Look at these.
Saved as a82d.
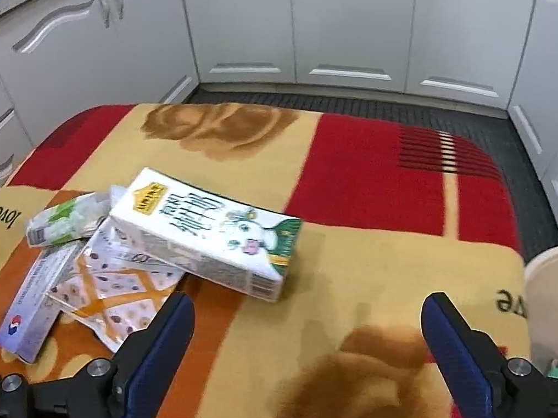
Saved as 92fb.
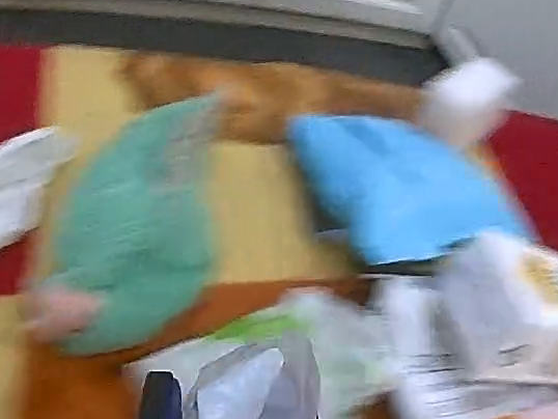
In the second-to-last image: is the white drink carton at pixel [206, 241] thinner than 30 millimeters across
no
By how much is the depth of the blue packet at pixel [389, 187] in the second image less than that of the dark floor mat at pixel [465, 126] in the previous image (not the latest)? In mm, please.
967 millimeters
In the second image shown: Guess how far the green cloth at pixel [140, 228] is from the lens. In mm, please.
roughly 212 millimeters
